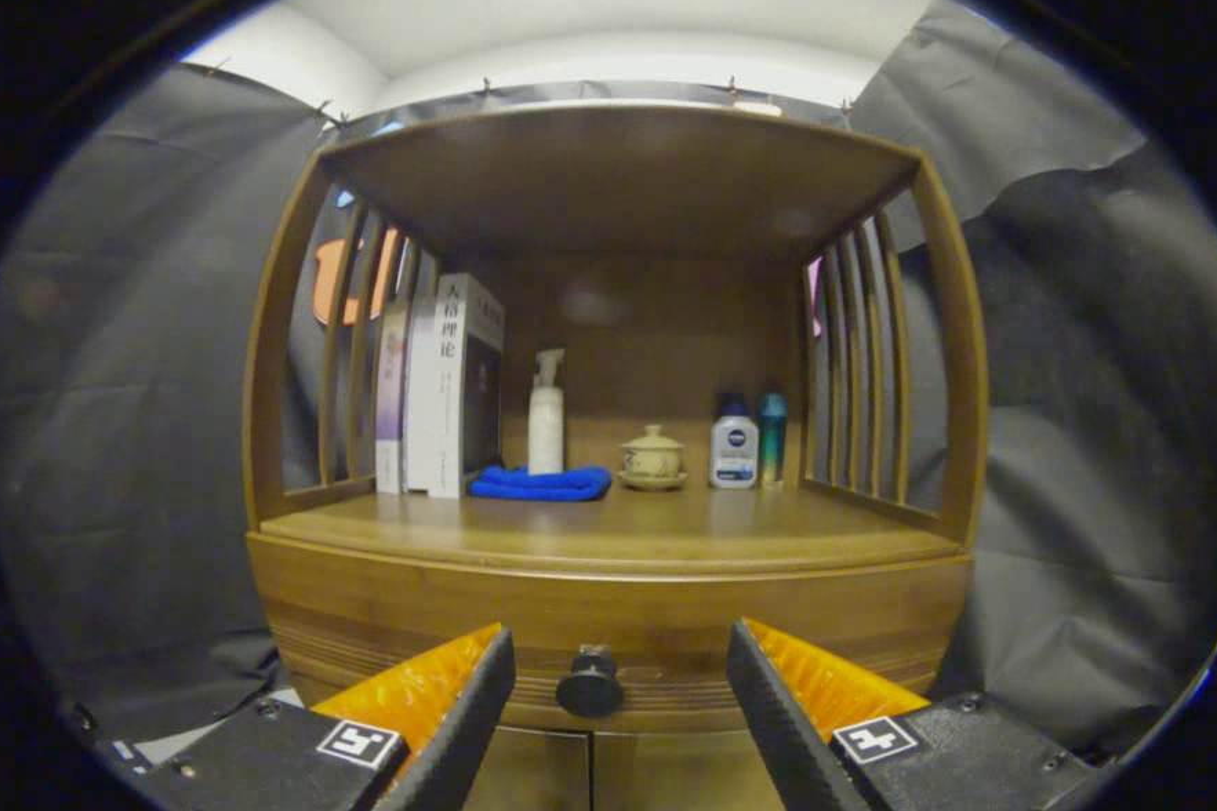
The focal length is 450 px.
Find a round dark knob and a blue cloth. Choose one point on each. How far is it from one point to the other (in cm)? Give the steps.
Round dark knob: pixel (589, 694), depth ≈ 20.5 cm
Blue cloth: pixel (509, 484), depth ≈ 44.7 cm
Gap across the image ≈ 15.0 cm
Depth gap = 44.7 − 20.5 = 24.2 cm
Distance = √(gap across the image² + depth gap²) = √(15.0² + 24.2²) = 28.5 cm
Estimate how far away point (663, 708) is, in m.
0.248
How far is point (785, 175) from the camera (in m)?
0.316
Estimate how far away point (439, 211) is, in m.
0.400
